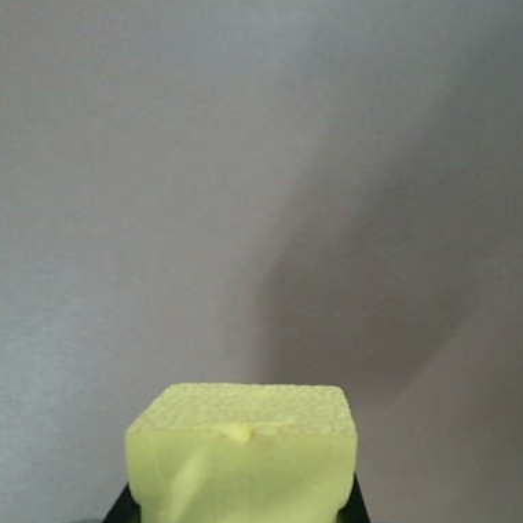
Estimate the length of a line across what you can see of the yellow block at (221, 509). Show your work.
True span ~ 5.0 cm
Edges: (141, 509), (337, 510)
Apparent span = sqrt((337 - 141)**2 + (510 - 509)**2) = 196 px
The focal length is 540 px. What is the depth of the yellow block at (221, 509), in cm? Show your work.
Depth = focal length * true span / apparent span = 540 * 5.0 / 196 = 13.8 cm
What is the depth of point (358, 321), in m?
0.25
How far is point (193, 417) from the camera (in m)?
0.14
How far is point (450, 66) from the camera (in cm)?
22.8
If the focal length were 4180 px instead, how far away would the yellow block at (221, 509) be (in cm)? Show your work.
Depth = focal length * true span / apparent span = 4180 * 5.0 / 196 = 106.6 cm
